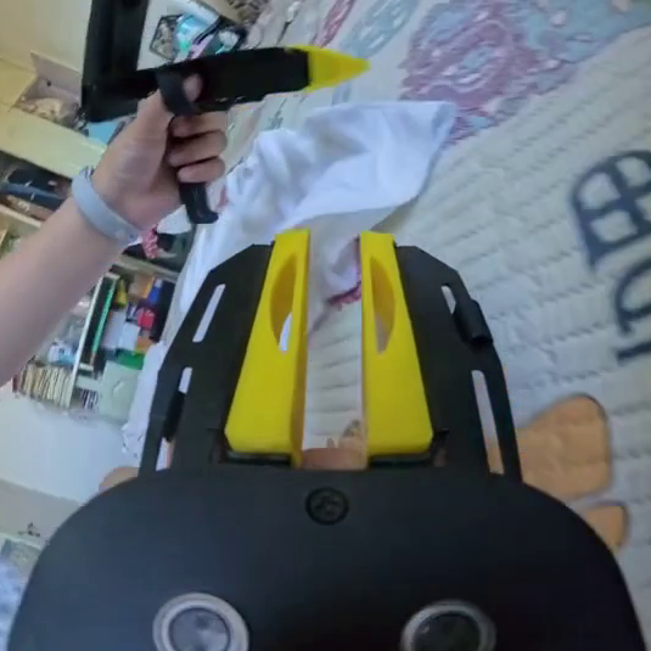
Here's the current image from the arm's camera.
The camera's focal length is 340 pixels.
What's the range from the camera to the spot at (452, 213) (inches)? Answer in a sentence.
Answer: I'd say 5.7 inches.
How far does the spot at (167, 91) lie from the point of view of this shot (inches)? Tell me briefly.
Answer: About 6.1 inches from the camera.
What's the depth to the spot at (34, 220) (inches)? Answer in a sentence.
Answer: It's roughly 75.7 inches from the lens.
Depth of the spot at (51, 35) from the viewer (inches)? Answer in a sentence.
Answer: It's 57.4 inches away.
